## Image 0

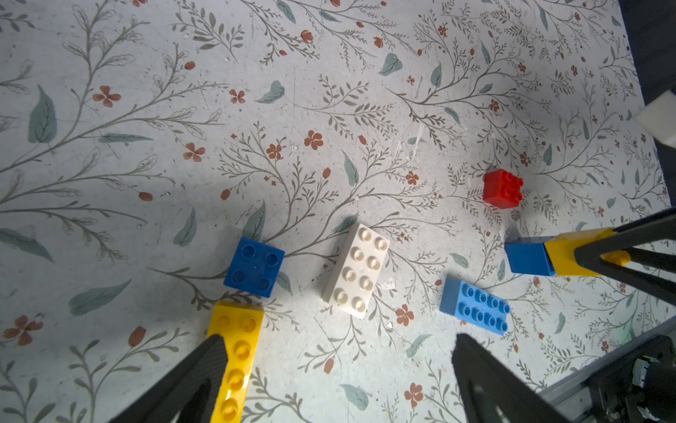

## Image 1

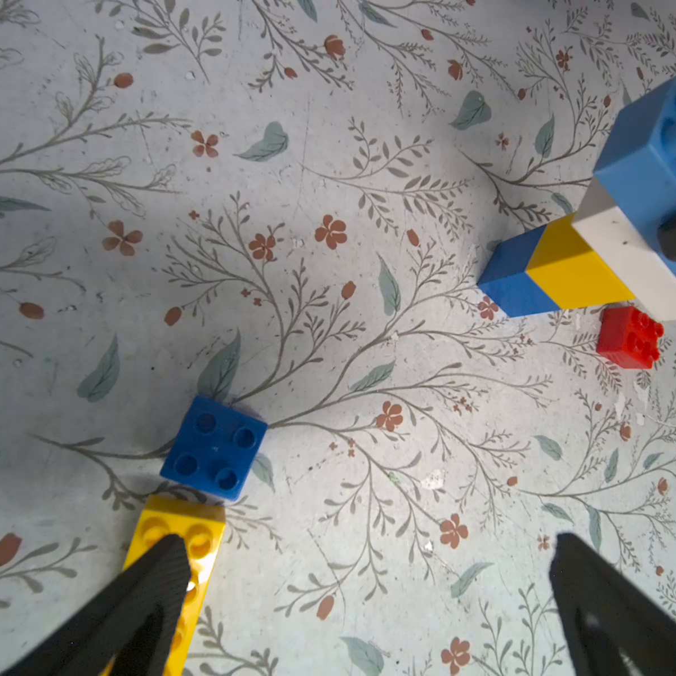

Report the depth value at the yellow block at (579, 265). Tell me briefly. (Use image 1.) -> 16.8 centimeters from the camera.
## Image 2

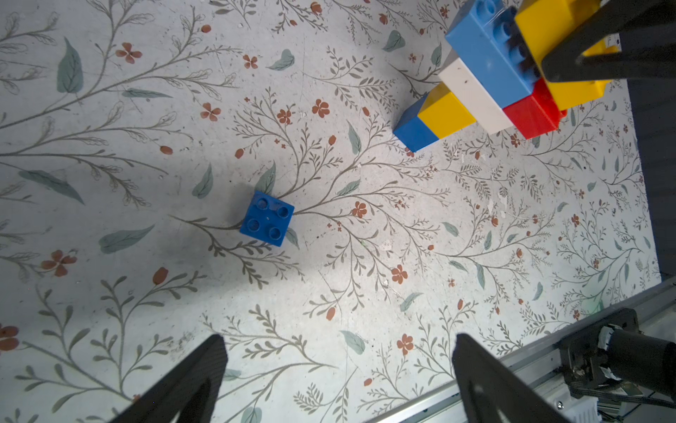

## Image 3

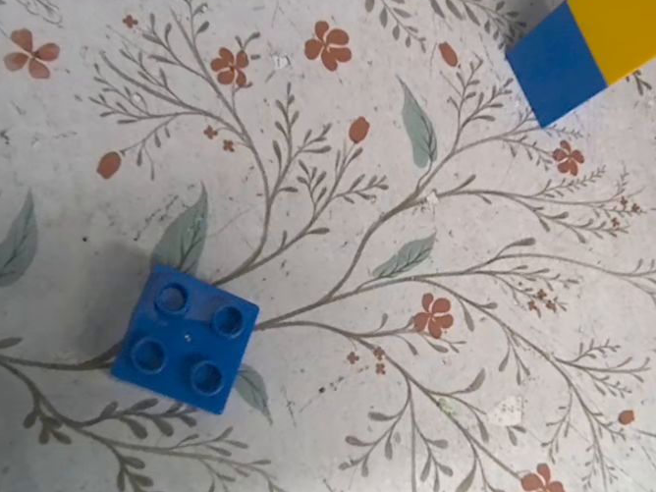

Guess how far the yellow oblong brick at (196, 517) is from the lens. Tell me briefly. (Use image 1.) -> 15.0 centimeters.
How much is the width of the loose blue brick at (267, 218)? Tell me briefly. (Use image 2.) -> Looks like 3.2 centimeters.
